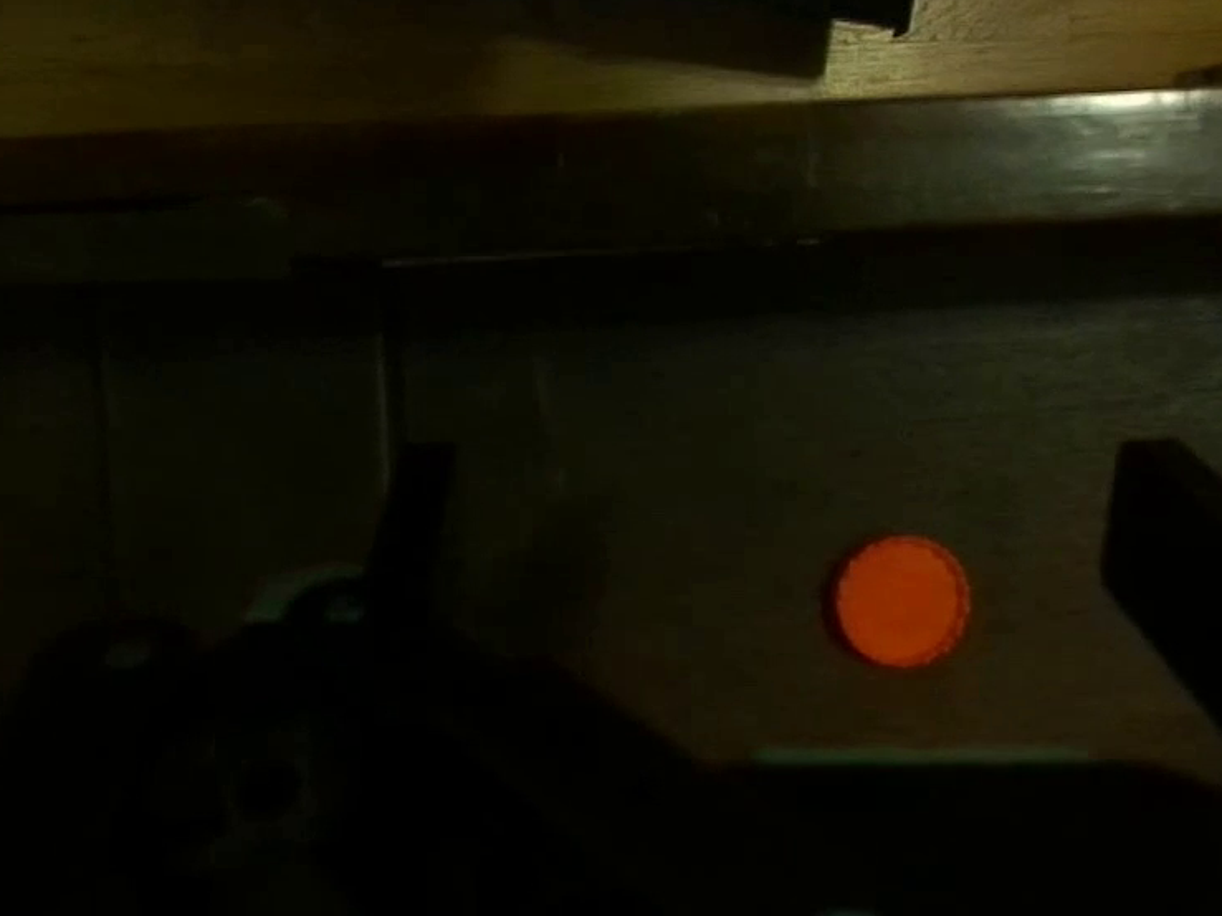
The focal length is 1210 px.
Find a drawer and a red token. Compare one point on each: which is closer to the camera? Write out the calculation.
Drawer: pixel (991, 161), depth ≈ 19.9 cm
Red token: pixel (903, 599), depth ≈ 29.7 cm
Comparison: 19.9 < 29.7
Closer: drawer
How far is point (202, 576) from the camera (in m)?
0.297
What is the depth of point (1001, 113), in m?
0.199
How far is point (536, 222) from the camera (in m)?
0.202
